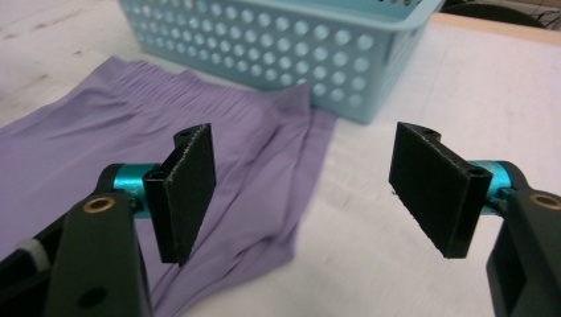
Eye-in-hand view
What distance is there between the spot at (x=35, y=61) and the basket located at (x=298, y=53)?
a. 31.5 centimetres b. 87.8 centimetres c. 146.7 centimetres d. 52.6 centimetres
a.
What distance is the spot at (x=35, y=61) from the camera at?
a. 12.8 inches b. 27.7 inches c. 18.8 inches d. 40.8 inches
a.
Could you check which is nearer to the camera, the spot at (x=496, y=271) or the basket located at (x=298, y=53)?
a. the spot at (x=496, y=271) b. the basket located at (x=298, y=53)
a.
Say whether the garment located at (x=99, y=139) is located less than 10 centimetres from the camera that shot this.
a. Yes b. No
b.
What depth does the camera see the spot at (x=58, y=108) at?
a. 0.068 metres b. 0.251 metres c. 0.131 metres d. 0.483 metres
b.
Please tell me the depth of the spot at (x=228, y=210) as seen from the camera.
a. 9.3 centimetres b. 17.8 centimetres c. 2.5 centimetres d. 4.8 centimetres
b.
